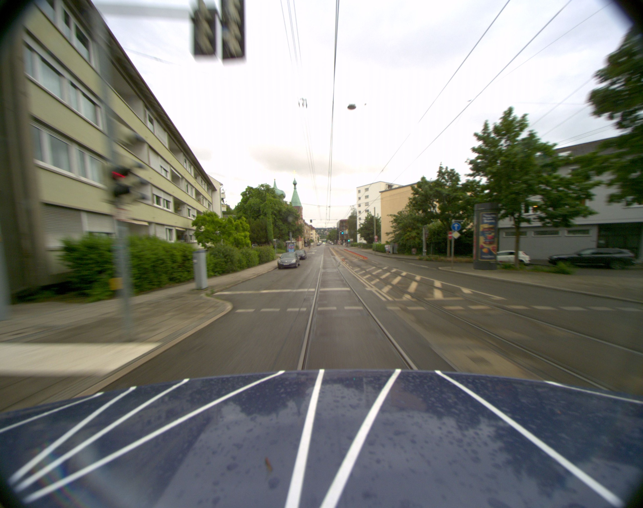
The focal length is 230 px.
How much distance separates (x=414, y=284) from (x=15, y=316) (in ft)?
46.0

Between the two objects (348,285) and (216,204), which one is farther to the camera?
(216,204)

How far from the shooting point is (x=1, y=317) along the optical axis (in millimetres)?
5141

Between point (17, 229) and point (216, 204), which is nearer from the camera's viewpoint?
point (17, 229)

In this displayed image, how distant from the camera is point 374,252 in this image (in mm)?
45628

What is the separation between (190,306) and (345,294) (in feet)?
17.5

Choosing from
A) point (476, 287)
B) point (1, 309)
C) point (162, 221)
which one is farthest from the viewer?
point (162, 221)

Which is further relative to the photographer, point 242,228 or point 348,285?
point 242,228

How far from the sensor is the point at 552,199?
54.5 feet

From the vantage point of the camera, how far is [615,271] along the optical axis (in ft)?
57.7

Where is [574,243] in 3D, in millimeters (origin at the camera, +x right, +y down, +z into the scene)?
(24987, -1305, 22382)

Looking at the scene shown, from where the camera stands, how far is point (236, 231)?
24112mm

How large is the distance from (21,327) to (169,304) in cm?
294

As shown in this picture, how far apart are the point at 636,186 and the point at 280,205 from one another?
5000cm

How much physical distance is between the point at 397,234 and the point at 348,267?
876 inches

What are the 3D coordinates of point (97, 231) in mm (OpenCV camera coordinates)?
(-10281, -1162, 10294)

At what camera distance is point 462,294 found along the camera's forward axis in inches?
343

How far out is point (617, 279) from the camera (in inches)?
524

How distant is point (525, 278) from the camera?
42.1 ft

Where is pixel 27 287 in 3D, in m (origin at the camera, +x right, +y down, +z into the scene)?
(-9.27, 0.98, 7.08)

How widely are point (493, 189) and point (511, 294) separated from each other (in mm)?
13199

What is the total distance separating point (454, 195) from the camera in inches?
930

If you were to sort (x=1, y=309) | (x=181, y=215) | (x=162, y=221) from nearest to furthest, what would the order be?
1. (x=1, y=309)
2. (x=162, y=221)
3. (x=181, y=215)
